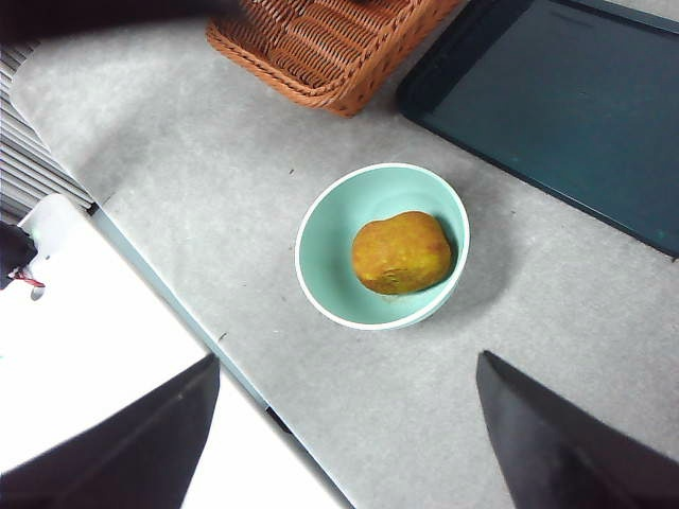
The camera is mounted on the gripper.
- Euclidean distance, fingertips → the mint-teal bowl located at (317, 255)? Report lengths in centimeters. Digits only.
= 22.3
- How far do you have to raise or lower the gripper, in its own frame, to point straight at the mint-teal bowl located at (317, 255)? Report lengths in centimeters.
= 5.3 down
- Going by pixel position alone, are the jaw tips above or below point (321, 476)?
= above
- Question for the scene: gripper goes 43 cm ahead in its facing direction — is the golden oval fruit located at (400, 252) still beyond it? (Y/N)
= N
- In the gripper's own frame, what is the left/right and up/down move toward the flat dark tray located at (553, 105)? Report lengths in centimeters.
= 15.8 to the right, 4.4 up
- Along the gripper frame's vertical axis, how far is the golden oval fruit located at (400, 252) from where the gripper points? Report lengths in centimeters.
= 4.1 down
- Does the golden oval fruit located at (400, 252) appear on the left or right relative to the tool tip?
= right
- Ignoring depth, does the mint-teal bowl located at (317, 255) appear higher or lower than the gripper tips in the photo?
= higher
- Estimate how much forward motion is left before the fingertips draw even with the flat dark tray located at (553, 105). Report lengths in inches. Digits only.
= 11.1
